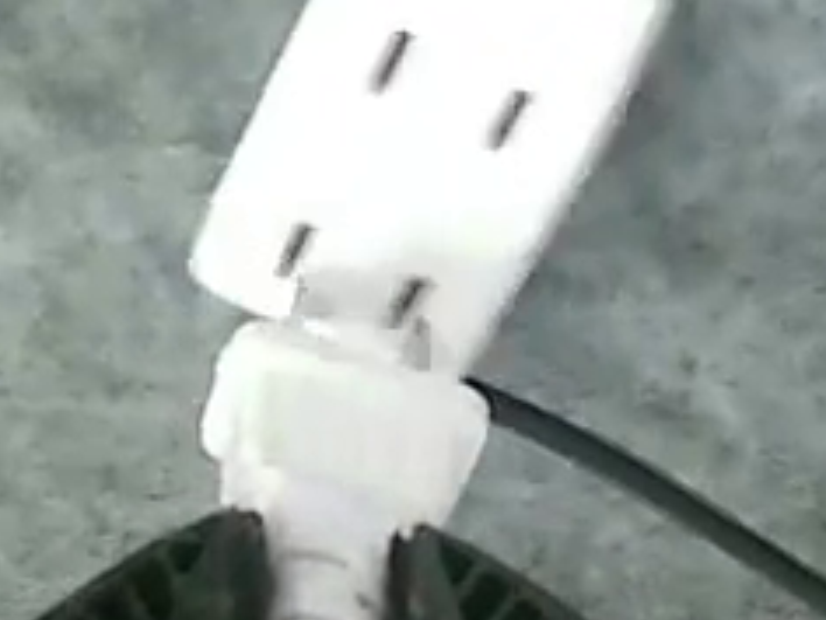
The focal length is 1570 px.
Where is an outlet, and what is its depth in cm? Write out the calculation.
Location: (484, 15)
Edges: (305, 5), (600, 153)
Size in the image = √((600 − 305)² + (153 − 5)²) = 330 px
Real size ≈ 3.2 cm
Distance from the camera = focal length × real size ÷ size in the image = 1570 × 3.2 ÷ 330 = 15.2 cm
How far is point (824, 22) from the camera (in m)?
0.168
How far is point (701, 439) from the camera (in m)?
0.189
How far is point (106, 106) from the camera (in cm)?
17.6
